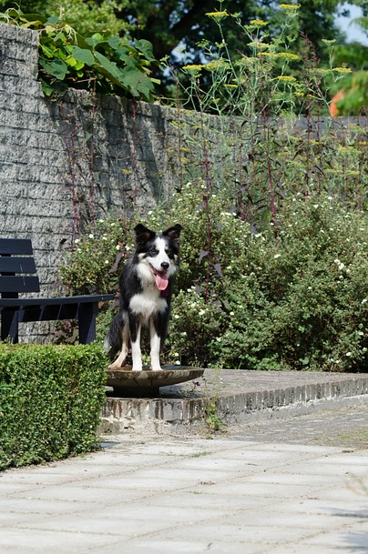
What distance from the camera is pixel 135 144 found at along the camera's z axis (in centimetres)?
2071

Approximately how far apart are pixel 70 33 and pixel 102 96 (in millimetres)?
845

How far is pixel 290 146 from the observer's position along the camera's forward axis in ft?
71.0

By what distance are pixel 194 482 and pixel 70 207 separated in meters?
9.25

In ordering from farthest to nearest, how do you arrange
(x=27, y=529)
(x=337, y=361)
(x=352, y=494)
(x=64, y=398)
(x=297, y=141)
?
1. (x=297, y=141)
2. (x=337, y=361)
3. (x=64, y=398)
4. (x=352, y=494)
5. (x=27, y=529)

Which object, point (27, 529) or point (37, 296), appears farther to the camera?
point (37, 296)

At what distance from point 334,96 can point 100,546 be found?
2.21 m

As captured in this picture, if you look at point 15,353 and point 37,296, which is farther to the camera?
point 37,296

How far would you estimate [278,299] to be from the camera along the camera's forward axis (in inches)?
747

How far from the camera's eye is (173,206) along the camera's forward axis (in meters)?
19.6

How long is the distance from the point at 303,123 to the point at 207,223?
710 cm

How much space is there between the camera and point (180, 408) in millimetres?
13588

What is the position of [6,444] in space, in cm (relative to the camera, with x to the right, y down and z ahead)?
(-102, 97, 1089)

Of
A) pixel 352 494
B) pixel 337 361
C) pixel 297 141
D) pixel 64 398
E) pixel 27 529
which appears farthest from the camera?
pixel 297 141

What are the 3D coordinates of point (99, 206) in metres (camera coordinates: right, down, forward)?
(-0.88, -0.74, 19.82)

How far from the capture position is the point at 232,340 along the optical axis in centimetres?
1839

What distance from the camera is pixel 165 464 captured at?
1127 cm

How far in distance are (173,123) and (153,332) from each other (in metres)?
7.63

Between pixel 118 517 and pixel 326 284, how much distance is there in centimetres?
978

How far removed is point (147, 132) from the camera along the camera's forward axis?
2103 cm

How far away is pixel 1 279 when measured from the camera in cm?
1433

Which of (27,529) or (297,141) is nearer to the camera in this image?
(27,529)

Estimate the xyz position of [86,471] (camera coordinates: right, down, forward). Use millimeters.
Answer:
(-561, 1117, 10820)
